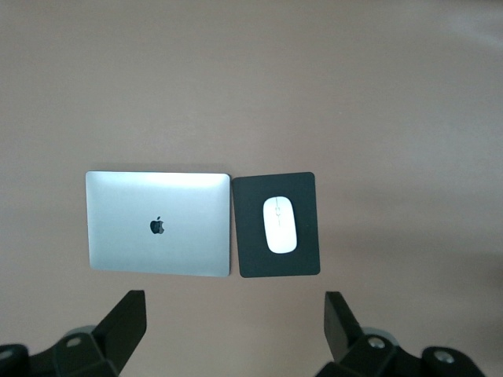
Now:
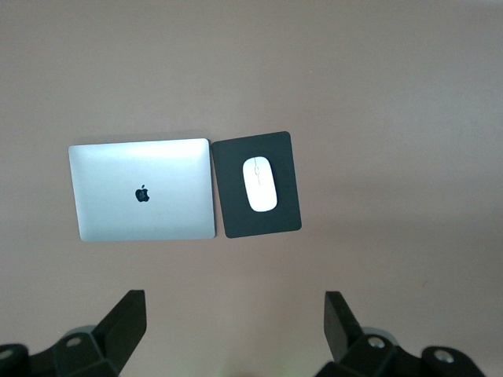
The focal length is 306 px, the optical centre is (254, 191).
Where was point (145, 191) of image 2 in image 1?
[160, 223]
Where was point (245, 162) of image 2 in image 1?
[266, 200]
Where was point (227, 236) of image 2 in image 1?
[241, 275]
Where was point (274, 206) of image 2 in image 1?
[293, 248]
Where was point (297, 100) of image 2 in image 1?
[324, 141]
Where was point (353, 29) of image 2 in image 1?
[387, 73]
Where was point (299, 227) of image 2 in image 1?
[318, 272]
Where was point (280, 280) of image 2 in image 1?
[293, 326]
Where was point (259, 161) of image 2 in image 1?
[281, 201]
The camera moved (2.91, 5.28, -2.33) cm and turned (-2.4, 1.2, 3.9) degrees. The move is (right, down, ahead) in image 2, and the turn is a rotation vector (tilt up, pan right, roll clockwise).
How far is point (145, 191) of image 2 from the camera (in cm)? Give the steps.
In image 1: (160, 223)
Lens distortion: small
Without the rotation = (160, 223) rotated by (2.4, -1.2, -3.9) degrees = (155, 217)
Shift in y = 217 - 191 = 26 px
Pixels from centre = 217 - 191 = 26 px
Depth = (focal length × move down - pixels from centre × move ahead) / shift = (306 × 5.28 - 26 × (-2.33)) / 26 = (1615.68 - (-60.58)) / 26 = 1676.26 / 26 = 64.5 cm
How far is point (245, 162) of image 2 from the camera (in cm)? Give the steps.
In image 1: (266, 200)
Lens distortion: small
Without the rotation = (266, 200) rotated by (2.4, -1.2, -3.9) degrees = (260, 187)
Shift in y = 187 - 162 = 25 px
Pixels from centre = 187 - 191 = -4 px
Depth = (focal length × move down - pixels from centre × move ahead) / shift = (306 × 5.28 - (-4) × (-2.33)) / 25 = (1615.68 - 9.32) / 25 = 1606.36 / 25 = 64.3 cm
